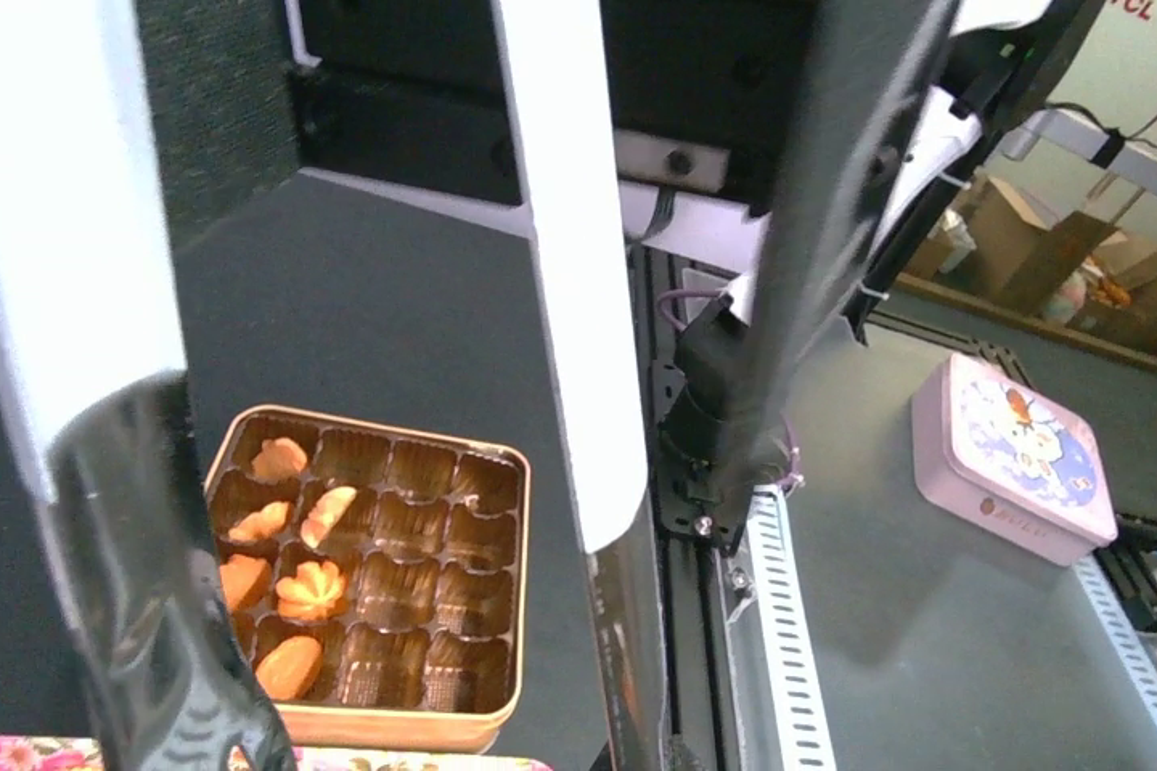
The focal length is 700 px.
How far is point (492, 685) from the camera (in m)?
0.386
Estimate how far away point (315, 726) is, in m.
0.334
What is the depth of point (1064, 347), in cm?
334.7
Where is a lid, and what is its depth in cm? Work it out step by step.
Location: (1021, 442)
Opposite edges: (947, 405), (1108, 493)
Size in pixels = √((1108 − 947)² + (493 − 405)²) = 183 px
Real size ≈ 19.0 cm
Depth = focal length × real size / size in pixels = 700 × 19.0 / 183 = 72.7 cm
